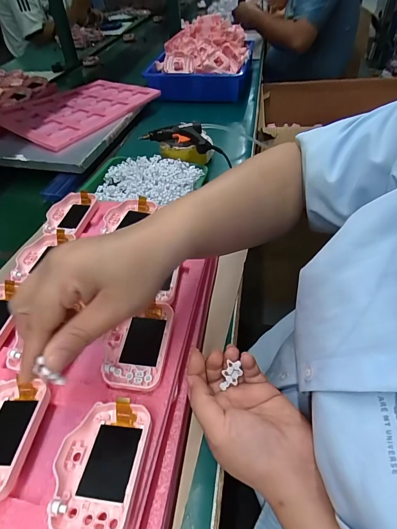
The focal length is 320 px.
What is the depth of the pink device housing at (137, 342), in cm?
29.7
